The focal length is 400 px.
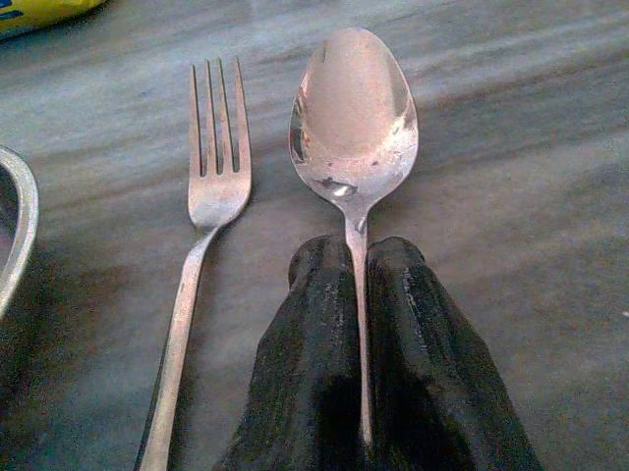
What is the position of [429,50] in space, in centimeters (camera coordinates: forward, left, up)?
(17.5, -5.1, 8.0)

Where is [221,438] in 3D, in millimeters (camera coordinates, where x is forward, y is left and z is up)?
(85, 20, -44)

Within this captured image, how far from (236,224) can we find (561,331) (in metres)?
0.091

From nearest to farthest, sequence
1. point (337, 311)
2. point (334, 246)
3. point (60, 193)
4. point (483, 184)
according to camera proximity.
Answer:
point (337, 311) → point (334, 246) → point (483, 184) → point (60, 193)

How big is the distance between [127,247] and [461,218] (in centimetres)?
10.2

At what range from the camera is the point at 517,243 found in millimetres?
105

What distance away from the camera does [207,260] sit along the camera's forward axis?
0.387 feet

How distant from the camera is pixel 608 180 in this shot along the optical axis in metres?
0.113

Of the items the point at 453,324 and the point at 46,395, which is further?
the point at 46,395

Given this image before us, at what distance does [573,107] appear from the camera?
0.135m

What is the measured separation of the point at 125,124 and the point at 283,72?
7.5cm

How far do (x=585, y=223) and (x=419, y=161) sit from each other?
4.9 centimetres

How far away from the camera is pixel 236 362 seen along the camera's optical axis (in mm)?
95

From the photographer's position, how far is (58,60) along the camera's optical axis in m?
0.242

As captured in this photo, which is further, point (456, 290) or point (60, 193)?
point (60, 193)

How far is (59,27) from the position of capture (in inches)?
11.11

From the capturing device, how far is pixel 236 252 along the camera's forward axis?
0.118 m

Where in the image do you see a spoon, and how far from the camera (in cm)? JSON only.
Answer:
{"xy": [354, 109], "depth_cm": 12.8}
